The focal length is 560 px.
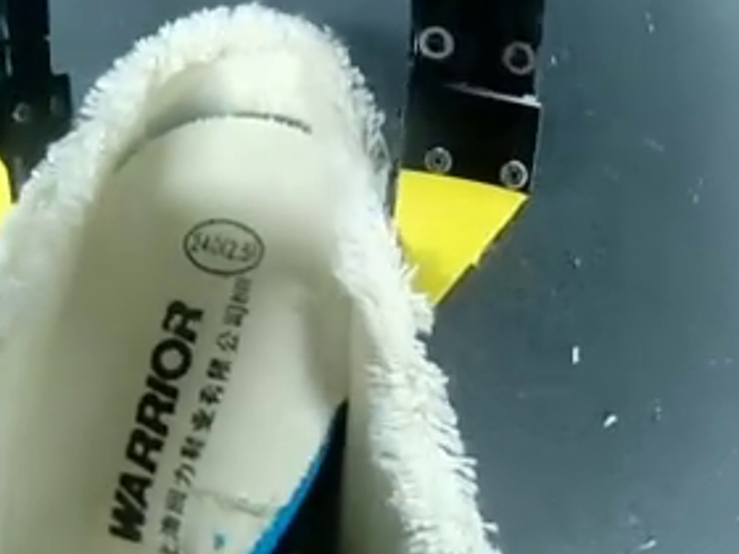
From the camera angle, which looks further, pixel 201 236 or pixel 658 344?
pixel 658 344

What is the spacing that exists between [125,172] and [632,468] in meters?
0.139

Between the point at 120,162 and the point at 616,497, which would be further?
the point at 616,497

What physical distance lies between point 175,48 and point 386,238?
2.13 inches

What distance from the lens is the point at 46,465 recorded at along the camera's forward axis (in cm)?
7.9

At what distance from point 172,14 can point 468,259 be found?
12.4cm

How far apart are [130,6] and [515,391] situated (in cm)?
15.8

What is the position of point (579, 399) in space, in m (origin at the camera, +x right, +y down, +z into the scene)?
(0.054, 0.028, 0.133)

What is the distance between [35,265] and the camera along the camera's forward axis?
8.3 cm

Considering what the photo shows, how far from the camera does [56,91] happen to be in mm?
101

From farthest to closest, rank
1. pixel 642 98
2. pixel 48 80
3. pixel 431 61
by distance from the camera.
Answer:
pixel 642 98, pixel 48 80, pixel 431 61

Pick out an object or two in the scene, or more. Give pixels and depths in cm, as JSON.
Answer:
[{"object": "insole", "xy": [170, 391], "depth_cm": 9.7}]

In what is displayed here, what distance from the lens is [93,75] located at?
0.479ft

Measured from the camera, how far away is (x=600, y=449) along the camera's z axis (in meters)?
0.130

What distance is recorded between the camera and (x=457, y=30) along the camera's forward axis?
76mm

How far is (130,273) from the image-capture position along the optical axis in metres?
0.099

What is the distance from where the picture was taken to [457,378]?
13.2cm

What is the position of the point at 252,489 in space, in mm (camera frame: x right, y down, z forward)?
(-20, 37, 91)
